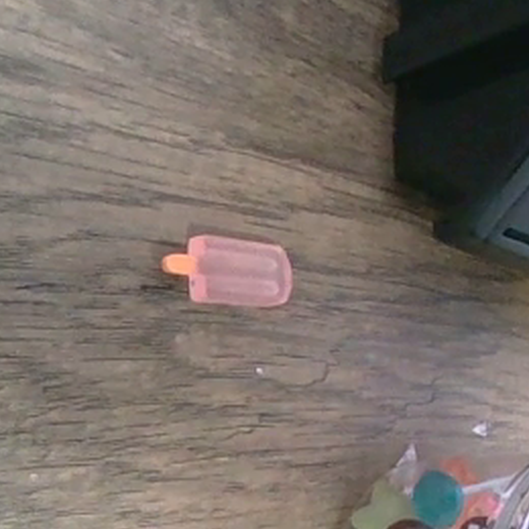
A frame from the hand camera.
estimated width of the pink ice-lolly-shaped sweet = 1.5cm
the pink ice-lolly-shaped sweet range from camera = 18.2cm
